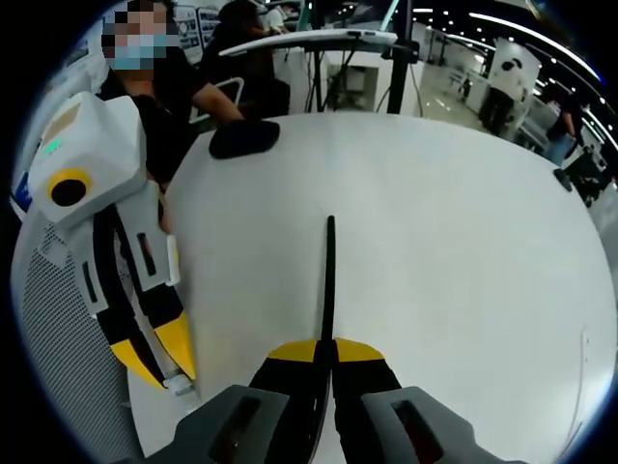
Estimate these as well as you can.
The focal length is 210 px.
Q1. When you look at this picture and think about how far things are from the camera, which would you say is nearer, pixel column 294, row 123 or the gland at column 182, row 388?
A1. The gland at column 182, row 388.

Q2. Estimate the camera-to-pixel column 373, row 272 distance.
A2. ~15.1 centimeters.

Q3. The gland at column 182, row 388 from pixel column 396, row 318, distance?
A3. ~16.1 centimeters.

